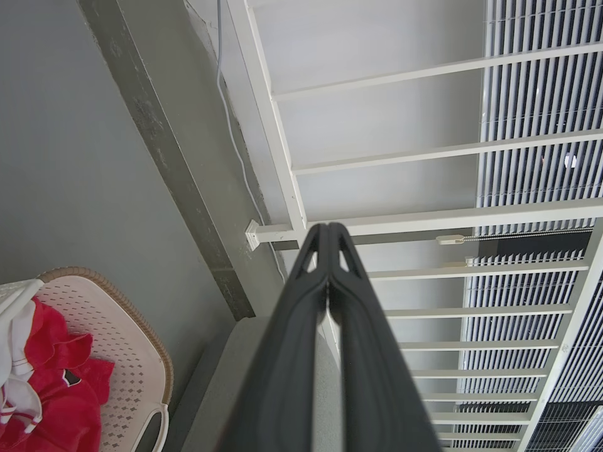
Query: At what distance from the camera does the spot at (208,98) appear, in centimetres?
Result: 78.6 cm.
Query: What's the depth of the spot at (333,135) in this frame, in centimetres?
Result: 97.8 cm.
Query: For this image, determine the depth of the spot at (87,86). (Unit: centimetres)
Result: 53.9 cm.
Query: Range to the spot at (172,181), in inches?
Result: 28.0 in.
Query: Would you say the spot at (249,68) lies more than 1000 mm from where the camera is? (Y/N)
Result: N.
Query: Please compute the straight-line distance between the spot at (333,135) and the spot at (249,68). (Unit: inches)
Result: 15.1 in.
